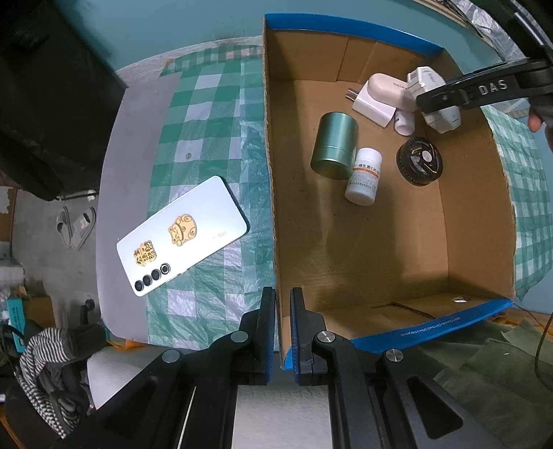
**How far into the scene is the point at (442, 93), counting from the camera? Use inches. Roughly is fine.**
around 5 inches

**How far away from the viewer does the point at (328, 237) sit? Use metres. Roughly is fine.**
around 0.23 metres

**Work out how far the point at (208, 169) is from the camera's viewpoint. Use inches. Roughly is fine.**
around 10 inches

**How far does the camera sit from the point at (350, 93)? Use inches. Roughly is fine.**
around 10 inches

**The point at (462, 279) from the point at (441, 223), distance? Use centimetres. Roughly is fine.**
around 8 centimetres

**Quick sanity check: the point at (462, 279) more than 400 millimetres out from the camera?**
no

